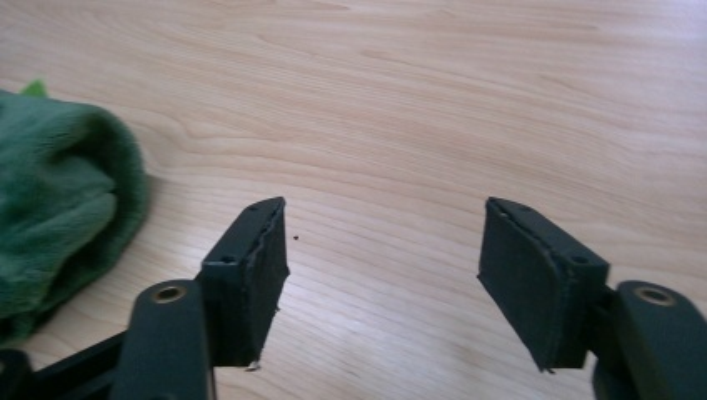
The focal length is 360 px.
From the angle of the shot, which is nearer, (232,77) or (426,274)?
(426,274)

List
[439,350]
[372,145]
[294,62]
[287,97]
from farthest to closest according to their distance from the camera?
[294,62] → [287,97] → [372,145] → [439,350]

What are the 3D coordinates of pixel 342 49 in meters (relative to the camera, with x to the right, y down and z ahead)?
(-0.007, -0.108, 0.259)

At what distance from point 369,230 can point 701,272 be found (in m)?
0.131

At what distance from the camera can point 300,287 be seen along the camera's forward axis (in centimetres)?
15.8

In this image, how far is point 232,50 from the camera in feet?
0.916

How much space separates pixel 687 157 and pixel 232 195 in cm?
22.3

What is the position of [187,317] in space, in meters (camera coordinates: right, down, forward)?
(-0.027, 0.019, 0.059)

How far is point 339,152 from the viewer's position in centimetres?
20.2

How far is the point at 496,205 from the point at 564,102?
0.462ft

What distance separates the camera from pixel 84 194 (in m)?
0.163

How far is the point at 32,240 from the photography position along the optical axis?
148 millimetres

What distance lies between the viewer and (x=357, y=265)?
6.32 inches

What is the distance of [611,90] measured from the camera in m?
0.199

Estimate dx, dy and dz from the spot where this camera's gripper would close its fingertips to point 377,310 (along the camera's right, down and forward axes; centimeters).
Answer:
(0.1, 3.9, 3.5)

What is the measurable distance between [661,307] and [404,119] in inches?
6.43

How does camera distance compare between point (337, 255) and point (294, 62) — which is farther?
point (294, 62)

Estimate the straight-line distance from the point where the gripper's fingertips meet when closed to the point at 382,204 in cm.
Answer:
6.6

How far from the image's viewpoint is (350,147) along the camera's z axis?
0.663 feet

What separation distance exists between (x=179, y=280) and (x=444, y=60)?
0.218 metres

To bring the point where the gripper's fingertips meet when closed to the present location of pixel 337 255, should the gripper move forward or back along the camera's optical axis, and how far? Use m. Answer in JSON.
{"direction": "forward", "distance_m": 0.052}

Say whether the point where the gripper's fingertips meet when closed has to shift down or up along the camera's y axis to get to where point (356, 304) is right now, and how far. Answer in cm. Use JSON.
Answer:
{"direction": "down", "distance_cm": 3.7}

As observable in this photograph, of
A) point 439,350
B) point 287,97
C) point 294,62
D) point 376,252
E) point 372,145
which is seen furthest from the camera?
point 294,62

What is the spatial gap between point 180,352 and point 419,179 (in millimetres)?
147

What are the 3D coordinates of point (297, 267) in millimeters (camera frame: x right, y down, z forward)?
(-25, 31, 164)

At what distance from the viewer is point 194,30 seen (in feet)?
1.004

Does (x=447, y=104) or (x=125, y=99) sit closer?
(x=447, y=104)
